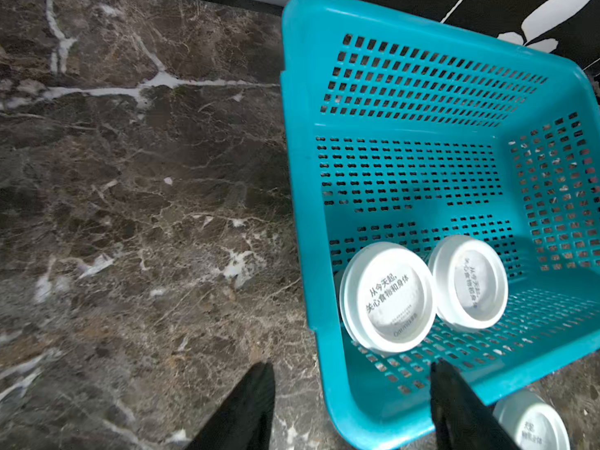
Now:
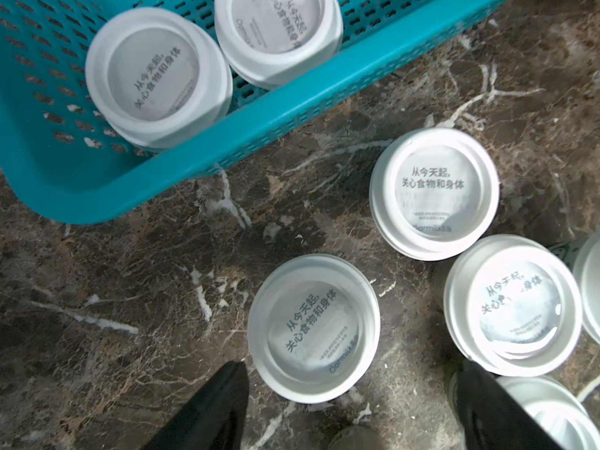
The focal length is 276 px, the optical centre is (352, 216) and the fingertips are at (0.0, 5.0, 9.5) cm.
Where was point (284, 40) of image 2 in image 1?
[467, 297]
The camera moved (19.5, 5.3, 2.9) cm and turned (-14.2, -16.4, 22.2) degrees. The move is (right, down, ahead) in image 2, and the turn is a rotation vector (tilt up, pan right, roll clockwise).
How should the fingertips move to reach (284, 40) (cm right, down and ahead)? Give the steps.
In image 1: (467, 297)
Lens distortion: small
With the camera's turn undone = (467, 297) rotated by (14.2, 16.4, -22.2) degrees = (584, 162)
Shift in x = 584 - 284 = 300 px
Pixels from centre = 584 - 352 = 232 px
Depth = (focal length × move right - pixels from centre × move ahead) / shift = (276 × 19.5 - 232 × 2.9) / 300 = (5382 - 672.8) / 300 = 4709.2 / 300 = 15.7 cm
Right of the camera ≈ -3.8 cm
Down from the camera ≈ -9.4 cm
From the fingertips = (right, down, depth) - fingertips = (-3.8, -9.4, 15.7) - (0.0, 5.0, 9.5) = (-3.8, -14.4, 6.2) cm
Between the fingers? no
